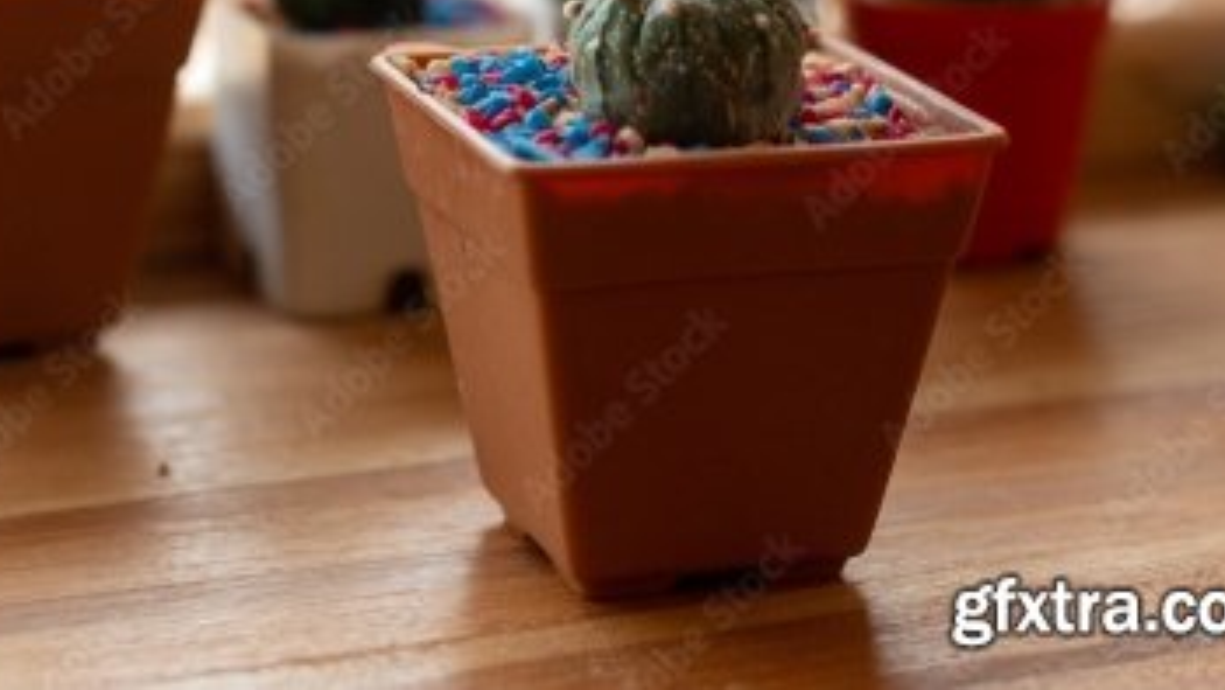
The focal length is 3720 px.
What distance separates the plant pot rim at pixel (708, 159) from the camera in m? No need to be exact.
0.49 metres
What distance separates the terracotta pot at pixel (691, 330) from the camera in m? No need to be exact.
0.50 metres
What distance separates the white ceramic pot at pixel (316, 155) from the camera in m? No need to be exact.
0.62 metres
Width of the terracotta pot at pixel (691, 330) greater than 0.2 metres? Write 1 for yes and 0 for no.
0
